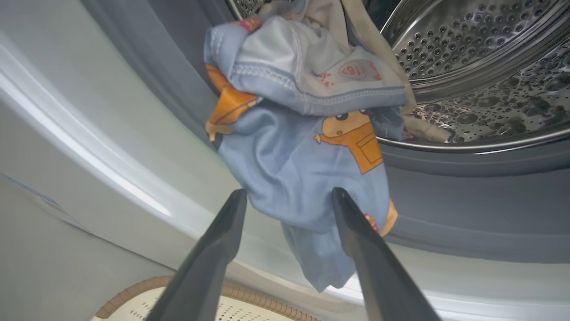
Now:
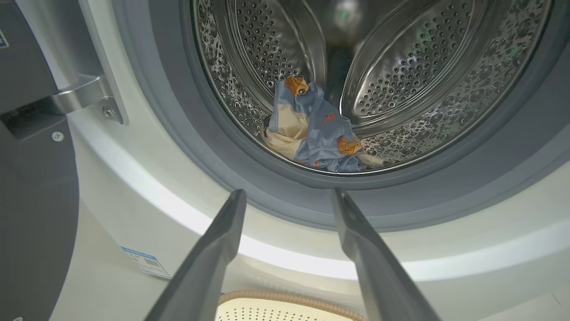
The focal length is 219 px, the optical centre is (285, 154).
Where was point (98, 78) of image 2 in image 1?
out of view
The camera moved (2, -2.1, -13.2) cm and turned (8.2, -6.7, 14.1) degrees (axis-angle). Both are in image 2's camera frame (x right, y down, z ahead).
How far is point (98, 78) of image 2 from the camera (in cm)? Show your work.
Same point in image 1: out of view, so can't triangulate
Depth by eye: about 15.7 cm
